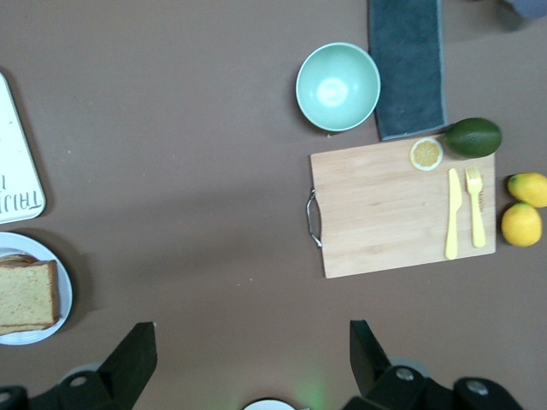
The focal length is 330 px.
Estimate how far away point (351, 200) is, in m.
0.601
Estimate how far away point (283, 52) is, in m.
0.557
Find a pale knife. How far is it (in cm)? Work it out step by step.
Pixel: (455, 188)
Opposite edges: (452, 259), (456, 170)
Size in pixels = sqrt((456 - 452)^2 + (259 - 170)^2) = 89 px
Real size: about 16.8 cm
Depth = focal length * real size / size in pixels = 330 * 16.8 / 89 = 62.3 cm
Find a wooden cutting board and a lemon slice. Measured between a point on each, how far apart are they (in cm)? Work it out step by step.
Wooden cutting board: pixel (382, 207), depth: about 60.5 cm
Lemon slice: pixel (426, 151), depth: about 58.3 cm
Gap across the image: about 12.1 cm
Depth gap = 60.5 - 58.3 = 2.2 cm
Total distance = sqrt(gap across the image^2 + depth gap^2) = sqrt(12.1^2 + 2.2^2) = 12.3 cm
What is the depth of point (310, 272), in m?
0.637
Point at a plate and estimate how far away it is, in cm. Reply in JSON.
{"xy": [12, 243], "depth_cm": 58.7}
